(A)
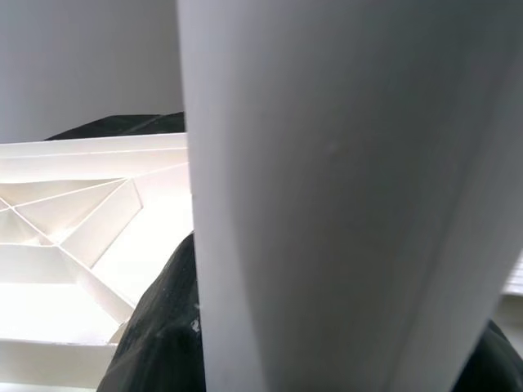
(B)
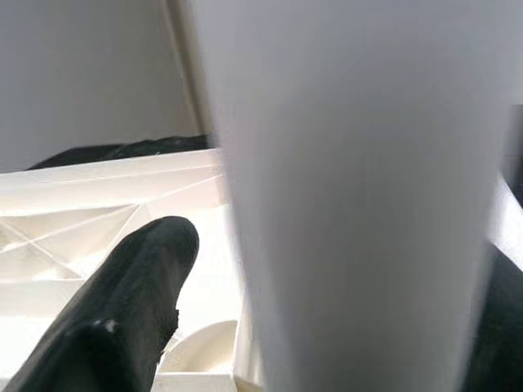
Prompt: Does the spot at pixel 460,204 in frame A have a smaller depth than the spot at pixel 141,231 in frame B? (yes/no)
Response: Yes.

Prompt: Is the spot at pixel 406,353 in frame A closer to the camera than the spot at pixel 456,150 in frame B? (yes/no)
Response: No.

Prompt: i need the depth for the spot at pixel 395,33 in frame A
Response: 47 millimetres.

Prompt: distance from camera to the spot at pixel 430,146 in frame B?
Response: 46 millimetres.

